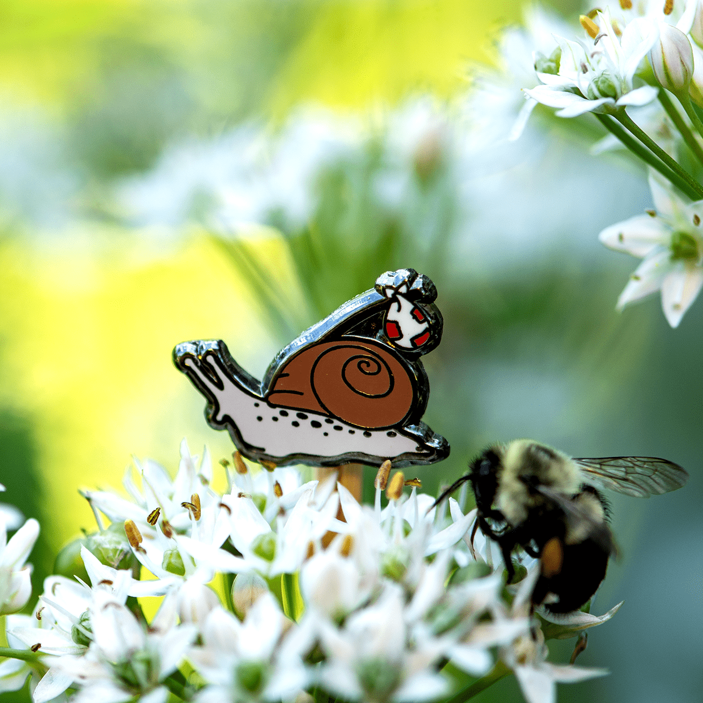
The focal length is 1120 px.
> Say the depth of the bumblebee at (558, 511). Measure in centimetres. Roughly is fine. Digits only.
9
